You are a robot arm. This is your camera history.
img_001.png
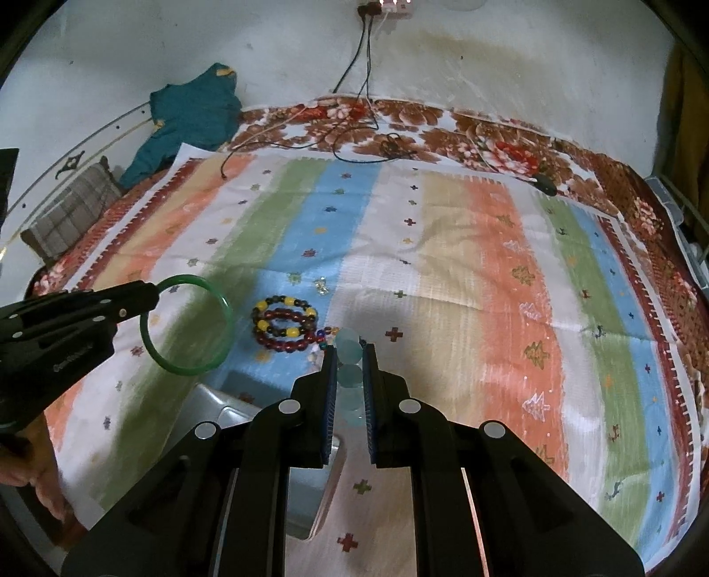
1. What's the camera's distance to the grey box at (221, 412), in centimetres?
Measured from the camera, the grey box at (221, 412) is 23.5 centimetres away.
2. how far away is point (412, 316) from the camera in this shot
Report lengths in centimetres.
The camera depth at point (412, 316) is 32.5 centimetres.
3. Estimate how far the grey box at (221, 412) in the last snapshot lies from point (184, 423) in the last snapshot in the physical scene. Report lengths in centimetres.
distance from point (184, 423) in the last snapshot to the grey box at (221, 412) in the last snapshot is roughly 5.1 centimetres
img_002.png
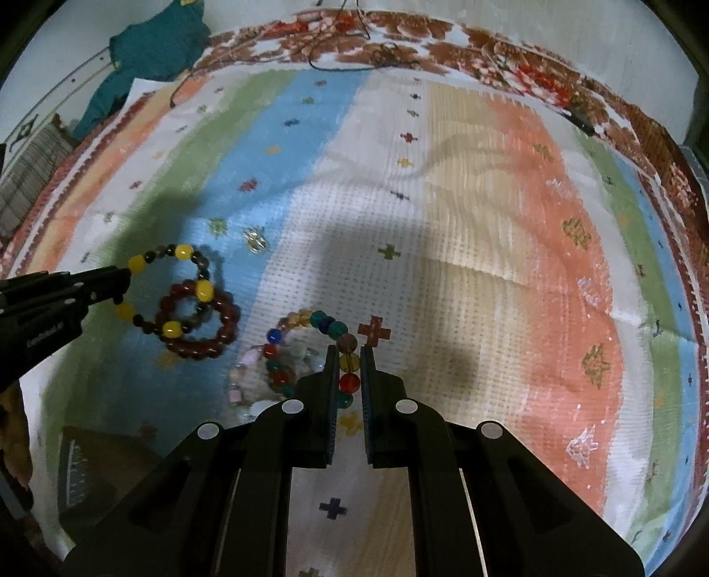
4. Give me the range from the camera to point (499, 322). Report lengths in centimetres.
The picture puts point (499, 322) at a depth of 16.9 centimetres.
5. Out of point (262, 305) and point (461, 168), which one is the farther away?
Of the two, point (262, 305) and point (461, 168), the farther is point (461, 168).
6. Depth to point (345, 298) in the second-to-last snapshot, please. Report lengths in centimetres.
The picture puts point (345, 298) in the second-to-last snapshot at a depth of 34.7 centimetres.
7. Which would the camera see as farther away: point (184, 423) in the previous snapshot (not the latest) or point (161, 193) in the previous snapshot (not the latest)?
Of point (184, 423) in the previous snapshot (not the latest) and point (161, 193) in the previous snapshot (not the latest), the one with the larger depth is point (161, 193) in the previous snapshot (not the latest).
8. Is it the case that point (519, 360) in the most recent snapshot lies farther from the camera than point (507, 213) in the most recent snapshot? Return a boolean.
false
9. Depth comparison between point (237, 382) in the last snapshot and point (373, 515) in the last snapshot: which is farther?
Between point (237, 382) in the last snapshot and point (373, 515) in the last snapshot, the more distant from the lens is point (237, 382) in the last snapshot.
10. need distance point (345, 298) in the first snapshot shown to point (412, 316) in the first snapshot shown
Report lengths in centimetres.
The distance of point (345, 298) in the first snapshot shown from point (412, 316) in the first snapshot shown is about 8.9 centimetres.
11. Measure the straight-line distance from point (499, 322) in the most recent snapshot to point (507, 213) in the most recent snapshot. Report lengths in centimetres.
The vector from point (499, 322) in the most recent snapshot to point (507, 213) in the most recent snapshot has a length of 10.8 centimetres.
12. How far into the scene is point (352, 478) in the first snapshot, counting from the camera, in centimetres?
Seen from the camera, point (352, 478) in the first snapshot lies at a depth of 21.0 centimetres.
